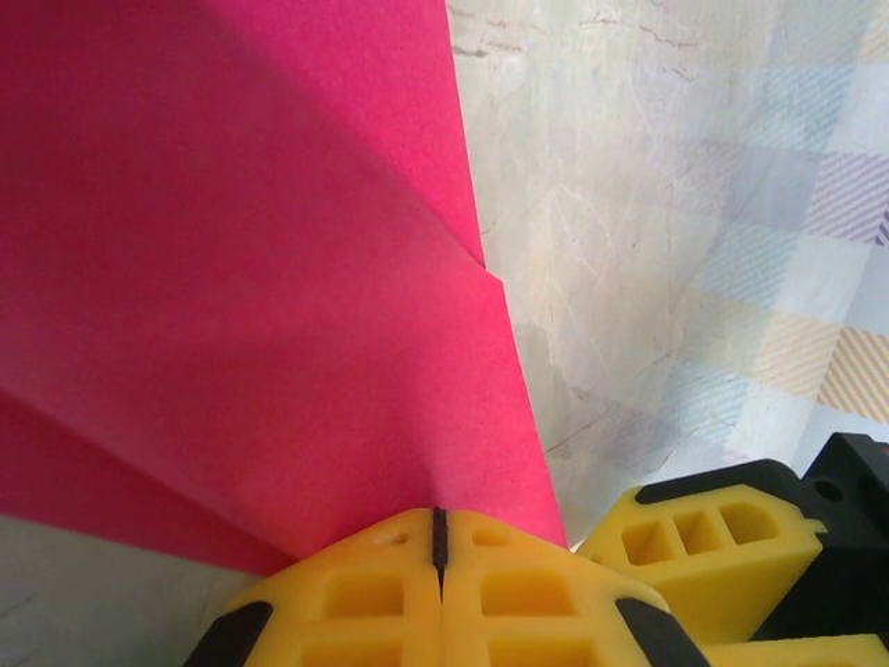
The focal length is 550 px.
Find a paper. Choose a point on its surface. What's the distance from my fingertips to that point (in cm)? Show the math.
Where the fingertips would meet: at (441, 541), depth ≈ 9.3 cm
Paper: at (242, 309), depth ≈ 5.9 cm
Ahead = object depth - fingertip depth = 5.9 - 9.3 = -3.4 cm
Right of the fingertips ≈ -2.2 cm
Down from the fingertips ≈ -3.8 cm
Total distance = sqrt(ahead^2 + right^2 + down^2) = sqrt((-3.4)^2 + (-2.2)^2 + (-3.8)^2) = 5.6 cm
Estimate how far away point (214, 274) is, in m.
0.06
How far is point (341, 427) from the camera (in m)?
0.07
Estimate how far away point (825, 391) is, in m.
0.58
